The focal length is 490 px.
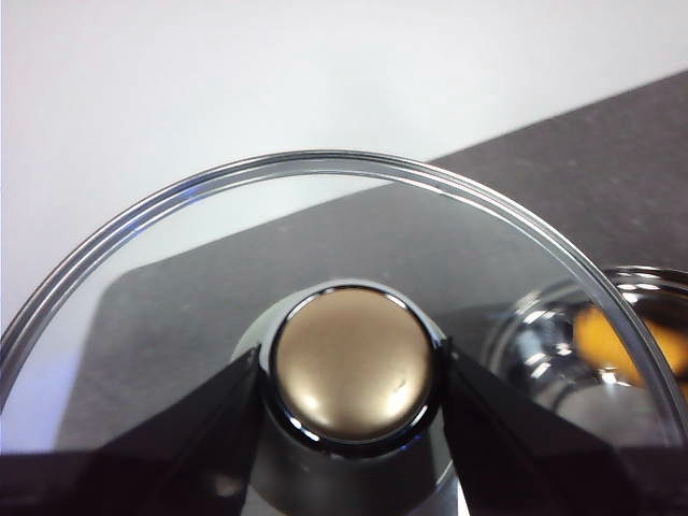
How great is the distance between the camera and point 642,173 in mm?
687

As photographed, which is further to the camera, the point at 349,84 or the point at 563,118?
the point at 563,118

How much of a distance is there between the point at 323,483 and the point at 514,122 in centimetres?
81.4

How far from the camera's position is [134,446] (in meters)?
0.079

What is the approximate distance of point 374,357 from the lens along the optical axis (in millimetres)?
107

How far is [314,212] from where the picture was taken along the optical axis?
860 mm

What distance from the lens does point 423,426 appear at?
10.5 cm

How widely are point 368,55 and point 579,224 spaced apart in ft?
1.229

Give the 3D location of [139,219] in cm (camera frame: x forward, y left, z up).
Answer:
(17.1, 7.4, 1.4)

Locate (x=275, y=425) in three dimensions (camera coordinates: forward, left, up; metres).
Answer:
(0.112, 0.017, -0.038)

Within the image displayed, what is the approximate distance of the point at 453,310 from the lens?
0.597 meters

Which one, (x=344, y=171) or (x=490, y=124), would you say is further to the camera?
(x=490, y=124)

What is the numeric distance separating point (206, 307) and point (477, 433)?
0.728 m

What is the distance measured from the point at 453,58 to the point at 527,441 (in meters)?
0.732

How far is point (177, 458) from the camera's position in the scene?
7.7cm

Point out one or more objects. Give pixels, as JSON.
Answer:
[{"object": "round glass lid", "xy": [324, 230]}]

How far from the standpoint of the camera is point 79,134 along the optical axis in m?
0.695

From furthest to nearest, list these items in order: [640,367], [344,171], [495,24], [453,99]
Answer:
[453,99]
[495,24]
[344,171]
[640,367]
